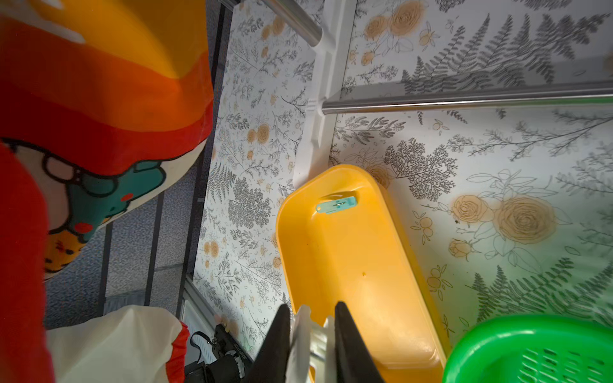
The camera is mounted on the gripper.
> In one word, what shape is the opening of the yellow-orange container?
Rectangular
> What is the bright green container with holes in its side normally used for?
Holding or storing small items
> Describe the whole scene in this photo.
A yellow-orange plastic container with a small teal item inside sits on a surface covered in a floral and fern pattern, with part of a bright green container nearby. Metal rods run across the upper part of the view, and a colorful item with cartoon artwork fills the left side. Dark gripper fingers reach in from the bottom edge.
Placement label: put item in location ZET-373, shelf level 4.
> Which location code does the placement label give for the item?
ZET-373
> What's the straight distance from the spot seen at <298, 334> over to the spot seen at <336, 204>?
22 centimetres.
